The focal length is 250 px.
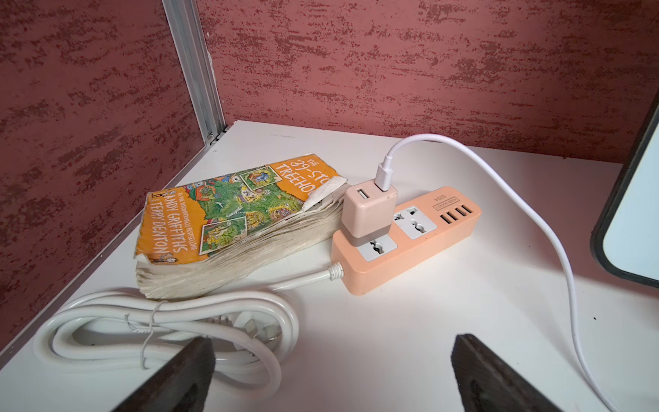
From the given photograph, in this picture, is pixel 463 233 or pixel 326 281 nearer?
pixel 326 281

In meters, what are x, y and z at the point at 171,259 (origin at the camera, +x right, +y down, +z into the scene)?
(-0.120, 0.038, 0.195)

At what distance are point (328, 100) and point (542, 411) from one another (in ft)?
1.422

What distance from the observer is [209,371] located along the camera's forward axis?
94 millimetres

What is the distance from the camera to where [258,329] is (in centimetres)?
17.5

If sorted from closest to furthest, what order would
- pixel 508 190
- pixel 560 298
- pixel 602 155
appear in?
pixel 508 190 < pixel 560 298 < pixel 602 155

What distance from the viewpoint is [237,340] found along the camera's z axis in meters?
0.163

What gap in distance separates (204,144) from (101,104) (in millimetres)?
197

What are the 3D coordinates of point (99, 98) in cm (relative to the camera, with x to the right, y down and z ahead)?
(-25.5, -11.2, 28.3)

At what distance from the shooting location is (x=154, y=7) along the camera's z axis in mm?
339

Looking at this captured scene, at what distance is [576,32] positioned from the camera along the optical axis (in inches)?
12.62

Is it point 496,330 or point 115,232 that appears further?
point 115,232

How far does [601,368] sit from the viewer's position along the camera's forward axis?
0.614ft

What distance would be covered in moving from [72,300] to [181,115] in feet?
0.977

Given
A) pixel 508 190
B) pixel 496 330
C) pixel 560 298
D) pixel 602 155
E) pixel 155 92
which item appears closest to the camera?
pixel 508 190

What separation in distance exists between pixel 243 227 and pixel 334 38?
301 millimetres

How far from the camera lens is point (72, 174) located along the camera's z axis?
266 mm

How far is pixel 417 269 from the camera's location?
0.806 ft

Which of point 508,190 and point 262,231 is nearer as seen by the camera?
point 508,190

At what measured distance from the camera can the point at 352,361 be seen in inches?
7.33

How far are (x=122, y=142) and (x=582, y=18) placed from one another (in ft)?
1.952

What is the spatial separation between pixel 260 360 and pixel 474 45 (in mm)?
432

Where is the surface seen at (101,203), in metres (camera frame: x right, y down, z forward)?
(-0.268, -0.003, 0.301)
